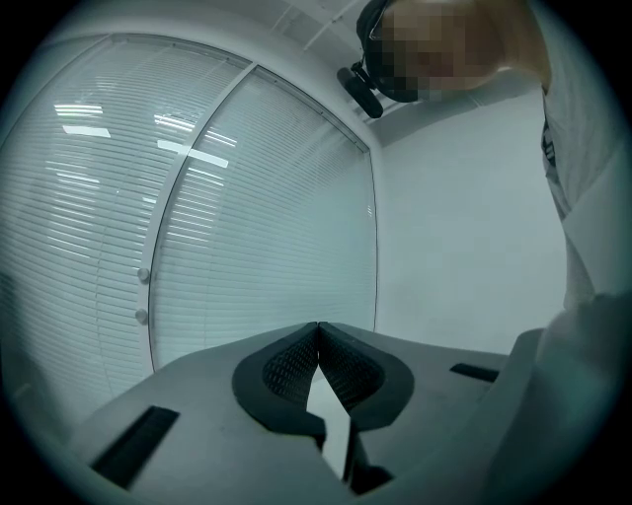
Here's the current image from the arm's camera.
**what depth is the spot at pixel [384, 291] at
A rough figure will do. Tell me briefly.**
That's 96 centimeters.

**Is the distance from the camera to the spot at pixel [388, 201] smaller than the distance from the camera to the spot at pixel [230, 212]? (Y/N)**
N

**What's the depth of the spot at pixel [368, 258] in this frame? A rough figure will do. Tell me briefly.**
94 centimeters.

**closest to cam between the spot at pixel [240, 160] and the spot at pixel [310, 218]? Tell me briefly.**
I'd say the spot at pixel [240, 160].

**Quick one: depth of the spot at pixel [345, 285]? A rough figure will do. Tell me briefly.**
Depth: 77 centimeters.

**What's the straight distance from the spot at pixel [310, 218] over to the spot at pixel [388, 201]? A rough figure will do. Tell me briefly.**
I get 81 centimeters.

